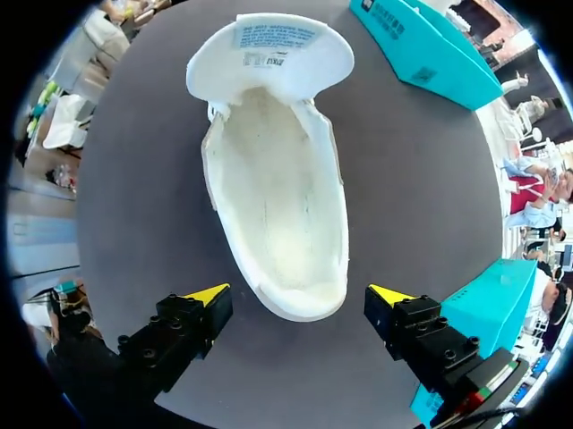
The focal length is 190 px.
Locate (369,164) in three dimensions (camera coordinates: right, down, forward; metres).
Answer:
(0.090, -0.072, 0.225)

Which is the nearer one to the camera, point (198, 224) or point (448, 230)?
point (198, 224)

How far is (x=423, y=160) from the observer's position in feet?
0.786

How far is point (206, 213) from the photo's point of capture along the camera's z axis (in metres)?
0.196

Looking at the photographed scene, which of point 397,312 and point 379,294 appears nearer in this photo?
point 397,312

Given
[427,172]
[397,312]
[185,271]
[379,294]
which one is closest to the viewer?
[397,312]

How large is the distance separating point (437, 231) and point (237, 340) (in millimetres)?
326

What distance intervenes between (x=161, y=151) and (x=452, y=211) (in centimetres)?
45.6

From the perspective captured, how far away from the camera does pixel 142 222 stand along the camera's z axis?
182mm

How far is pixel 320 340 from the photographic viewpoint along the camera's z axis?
20.8cm

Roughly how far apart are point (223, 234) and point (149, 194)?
4.70 inches

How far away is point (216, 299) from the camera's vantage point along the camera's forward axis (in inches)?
3.42

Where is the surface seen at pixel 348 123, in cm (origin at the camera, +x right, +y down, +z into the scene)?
(6.6, -12.9, 22.4)

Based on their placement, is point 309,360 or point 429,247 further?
point 429,247

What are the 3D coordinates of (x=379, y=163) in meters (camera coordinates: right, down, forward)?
(0.106, -0.076, 0.227)

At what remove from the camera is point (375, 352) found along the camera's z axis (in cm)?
21.9

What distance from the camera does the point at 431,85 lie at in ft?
0.768

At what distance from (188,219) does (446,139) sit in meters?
0.439

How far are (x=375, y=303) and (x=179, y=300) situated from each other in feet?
0.348

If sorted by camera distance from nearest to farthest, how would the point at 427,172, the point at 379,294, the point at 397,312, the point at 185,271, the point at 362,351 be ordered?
1. the point at 397,312
2. the point at 379,294
3. the point at 185,271
4. the point at 362,351
5. the point at 427,172

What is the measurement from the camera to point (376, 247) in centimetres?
22.2

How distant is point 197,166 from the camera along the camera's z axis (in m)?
0.196

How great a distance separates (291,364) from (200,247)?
7.66 inches
